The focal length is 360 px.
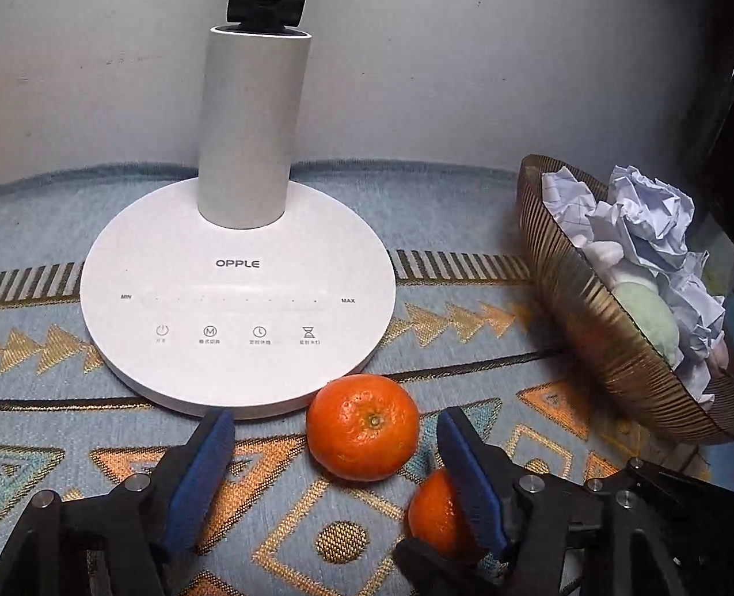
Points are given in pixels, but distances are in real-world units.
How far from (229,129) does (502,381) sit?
7.17 inches

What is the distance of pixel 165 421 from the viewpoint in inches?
4.46

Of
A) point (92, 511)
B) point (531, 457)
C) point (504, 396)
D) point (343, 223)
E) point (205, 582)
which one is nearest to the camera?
point (92, 511)

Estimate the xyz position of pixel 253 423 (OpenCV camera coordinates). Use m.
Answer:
(-0.043, 0.048, 0.125)

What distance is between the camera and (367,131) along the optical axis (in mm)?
238

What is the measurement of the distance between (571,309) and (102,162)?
0.998 ft

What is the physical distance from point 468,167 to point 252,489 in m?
0.285

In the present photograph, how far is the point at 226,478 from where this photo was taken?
0.107 metres

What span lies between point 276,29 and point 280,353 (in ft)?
0.445

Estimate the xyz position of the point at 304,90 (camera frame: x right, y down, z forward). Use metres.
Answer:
(-0.038, -0.137, 0.202)

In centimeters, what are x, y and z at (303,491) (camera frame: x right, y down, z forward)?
(-2.2, 7.0, 11.3)

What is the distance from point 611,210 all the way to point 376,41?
0.174 m

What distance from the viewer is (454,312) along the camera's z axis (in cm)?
20.0

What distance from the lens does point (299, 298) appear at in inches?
6.00

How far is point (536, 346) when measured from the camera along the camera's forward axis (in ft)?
0.666

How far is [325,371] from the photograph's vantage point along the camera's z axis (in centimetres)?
13.1

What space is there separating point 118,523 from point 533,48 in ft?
1.142

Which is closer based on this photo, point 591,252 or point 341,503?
point 341,503

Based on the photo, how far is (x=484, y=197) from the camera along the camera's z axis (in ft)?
0.970

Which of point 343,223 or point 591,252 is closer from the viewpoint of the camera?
point 591,252

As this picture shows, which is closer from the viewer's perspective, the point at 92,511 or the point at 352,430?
the point at 92,511

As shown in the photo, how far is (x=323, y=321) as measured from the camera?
0.482 ft

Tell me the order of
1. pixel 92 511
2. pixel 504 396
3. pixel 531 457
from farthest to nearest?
pixel 504 396
pixel 531 457
pixel 92 511
